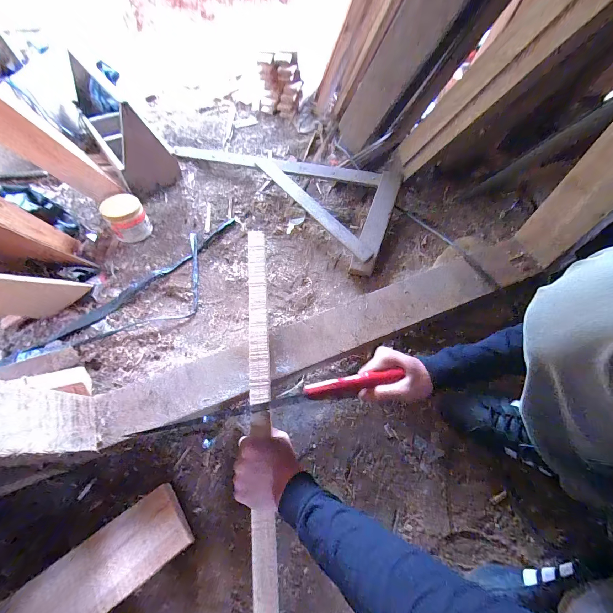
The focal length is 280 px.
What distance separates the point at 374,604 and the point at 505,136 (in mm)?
901

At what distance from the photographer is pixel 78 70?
3.087ft

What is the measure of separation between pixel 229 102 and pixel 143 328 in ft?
3.46

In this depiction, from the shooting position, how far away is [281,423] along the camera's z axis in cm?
54.7

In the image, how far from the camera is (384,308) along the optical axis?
1.807ft

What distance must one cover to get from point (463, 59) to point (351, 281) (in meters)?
0.64

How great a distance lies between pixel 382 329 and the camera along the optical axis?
0.53m

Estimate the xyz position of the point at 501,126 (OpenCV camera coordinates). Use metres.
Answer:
(0.446, -0.413, 0.651)

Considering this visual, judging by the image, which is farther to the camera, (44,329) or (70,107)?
(70,107)

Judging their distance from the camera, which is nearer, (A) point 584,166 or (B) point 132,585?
(B) point 132,585

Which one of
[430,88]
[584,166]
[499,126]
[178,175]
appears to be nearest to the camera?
[584,166]

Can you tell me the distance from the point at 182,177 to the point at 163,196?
0.305 ft

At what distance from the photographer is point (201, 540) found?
0.46 metres

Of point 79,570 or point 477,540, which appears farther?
point 477,540

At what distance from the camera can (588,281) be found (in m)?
0.20

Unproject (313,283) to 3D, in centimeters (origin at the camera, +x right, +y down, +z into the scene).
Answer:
(1.7, -6.1, 74.9)

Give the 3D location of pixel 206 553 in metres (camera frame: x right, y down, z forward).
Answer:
(-0.159, 0.393, 0.452)

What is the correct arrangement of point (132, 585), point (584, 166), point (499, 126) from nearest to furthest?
point (132, 585), point (584, 166), point (499, 126)

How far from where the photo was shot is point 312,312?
0.70m

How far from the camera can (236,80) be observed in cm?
135.4

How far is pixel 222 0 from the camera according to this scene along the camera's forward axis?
166.6 centimetres

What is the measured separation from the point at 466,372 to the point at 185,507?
0.50m

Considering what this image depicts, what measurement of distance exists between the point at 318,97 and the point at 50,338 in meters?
1.22
